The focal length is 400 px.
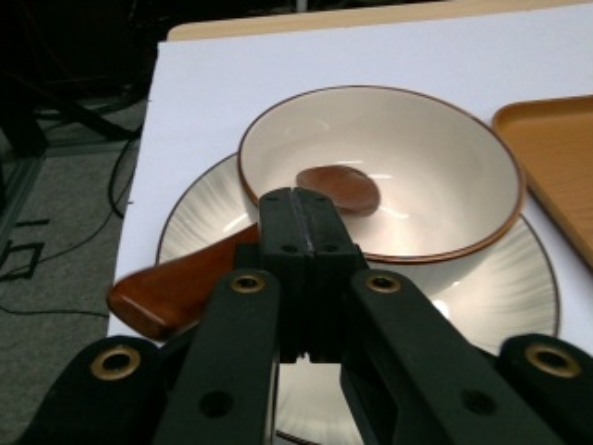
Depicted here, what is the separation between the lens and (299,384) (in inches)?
6.42

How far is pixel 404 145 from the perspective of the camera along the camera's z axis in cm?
21.8

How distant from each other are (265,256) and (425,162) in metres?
0.154

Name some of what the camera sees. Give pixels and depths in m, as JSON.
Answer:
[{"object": "ribbed saucer", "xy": [493, 297], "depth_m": 0.194}, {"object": "cream bowl", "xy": [438, 158], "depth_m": 0.207}]

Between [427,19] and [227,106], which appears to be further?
[427,19]

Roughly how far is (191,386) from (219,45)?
40.7cm

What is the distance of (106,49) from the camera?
1367 millimetres

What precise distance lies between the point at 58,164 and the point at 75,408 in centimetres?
147.1

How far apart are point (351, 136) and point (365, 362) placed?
0.164 m

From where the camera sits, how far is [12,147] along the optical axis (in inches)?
51.26

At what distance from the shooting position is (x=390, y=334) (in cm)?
6.1

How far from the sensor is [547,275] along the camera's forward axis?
0.186 metres

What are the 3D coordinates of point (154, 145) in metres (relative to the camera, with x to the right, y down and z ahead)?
(-0.105, -0.057, 0.291)

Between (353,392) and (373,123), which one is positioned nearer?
(353,392)

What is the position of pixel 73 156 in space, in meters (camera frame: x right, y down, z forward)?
(-0.762, -0.224, 1.312)

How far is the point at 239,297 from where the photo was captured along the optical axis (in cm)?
7.0

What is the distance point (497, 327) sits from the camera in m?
0.183

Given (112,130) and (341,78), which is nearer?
(341,78)
